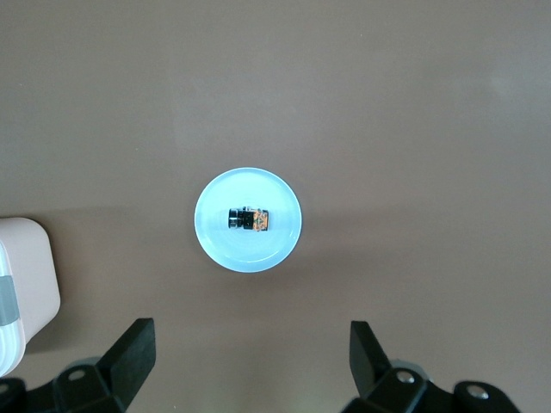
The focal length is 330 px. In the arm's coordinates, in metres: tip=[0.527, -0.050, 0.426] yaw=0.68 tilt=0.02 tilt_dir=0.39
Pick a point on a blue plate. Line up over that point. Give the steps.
Blue plate: at (242, 249)
Going straight down, the gripper lands at: (264, 214)
Error right in the image ≈ -0.042 m
Error up in the image ≈ -0.066 m
Image right, in the arm's axes = (cos(yaw), sin(yaw)) = (cos(0.68), sin(0.68)) = (0.778, 0.629)
Image up, in the arm's axes = (-sin(yaw), cos(yaw)) = (-0.629, 0.778)
Move = error right · image right + error up · image up = -0.042 · (0.778, 0.629) + (-0.066) · (-0.629, 0.778) = (0.009, -0.078) m
New position = tip + move = (0.527, -0.050) + (0.009, -0.078) = (0.536, -0.128) m
Distance to move = √(0.009² + (-0.078)²) = 0.079 m
Lined up already (within 0.02 m)? 0.079 ≥ 0.02, so no
